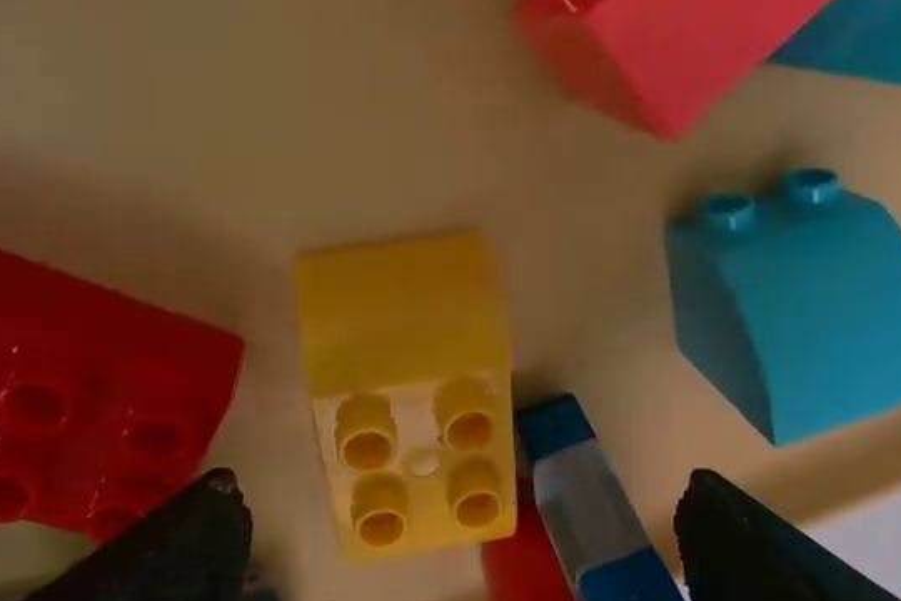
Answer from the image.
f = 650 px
In image pixel coordinates, with x growing rightward, does the red block located at column 59, row 381 have a larger x value than the yellow sloped block located at column 407, row 388?
no
If the image were rotated 180 degrees, which side of the yellow sloped block located at column 407, row 388 would the teal curved block located at column 810, row 306 be on, left or right?
left
In the image, which direction should the red block located at column 59, row 381 be nudged to increase its distance from the teal curved block located at column 810, row 306, left or right?
left
